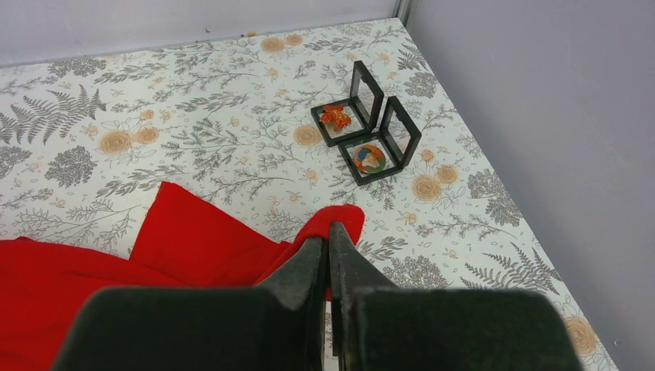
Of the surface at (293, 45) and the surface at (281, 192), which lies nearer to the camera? The closer one is the surface at (281, 192).
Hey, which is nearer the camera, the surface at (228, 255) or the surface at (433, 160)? The surface at (228, 255), it seems.
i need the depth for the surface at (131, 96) That's 493 mm.
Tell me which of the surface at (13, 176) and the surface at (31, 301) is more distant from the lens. The surface at (13, 176), by depth.
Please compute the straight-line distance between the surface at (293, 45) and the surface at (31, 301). Just about 494 mm.
